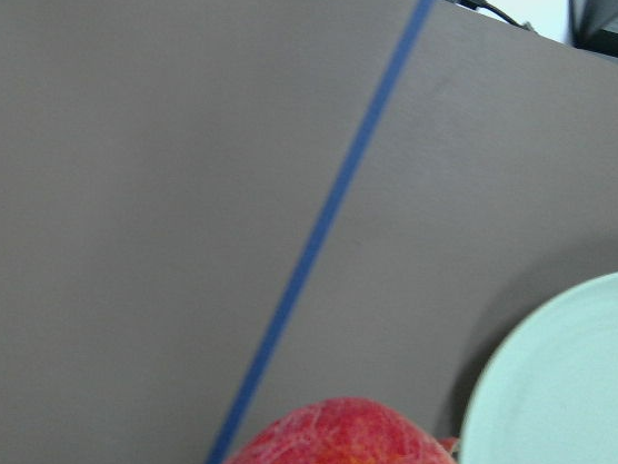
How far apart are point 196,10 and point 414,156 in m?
0.18

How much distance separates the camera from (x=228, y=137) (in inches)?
13.27

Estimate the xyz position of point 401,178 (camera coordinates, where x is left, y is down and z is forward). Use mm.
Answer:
(-61, -35, 340)

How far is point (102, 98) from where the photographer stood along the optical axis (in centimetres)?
33.6

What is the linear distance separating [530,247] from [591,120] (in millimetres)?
96

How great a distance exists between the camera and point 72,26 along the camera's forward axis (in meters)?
0.34

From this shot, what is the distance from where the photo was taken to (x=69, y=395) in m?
0.32

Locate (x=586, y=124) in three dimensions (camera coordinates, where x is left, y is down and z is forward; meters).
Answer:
(-0.185, -0.072, 0.348)

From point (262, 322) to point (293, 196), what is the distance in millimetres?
84

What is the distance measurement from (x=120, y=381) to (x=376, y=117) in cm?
23.8

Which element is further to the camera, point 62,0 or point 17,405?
point 62,0

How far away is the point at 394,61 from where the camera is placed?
1.137 feet

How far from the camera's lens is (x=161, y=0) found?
34.4cm

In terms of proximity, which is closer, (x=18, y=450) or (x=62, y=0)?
(x=18, y=450)

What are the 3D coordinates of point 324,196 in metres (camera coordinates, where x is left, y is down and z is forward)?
(-0.010, -0.023, 0.337)

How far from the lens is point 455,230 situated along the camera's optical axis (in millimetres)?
338

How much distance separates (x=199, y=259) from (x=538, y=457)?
0.25 metres

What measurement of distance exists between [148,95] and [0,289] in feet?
0.52

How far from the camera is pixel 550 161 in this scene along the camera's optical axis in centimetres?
34.4

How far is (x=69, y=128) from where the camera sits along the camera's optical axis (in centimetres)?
33.3
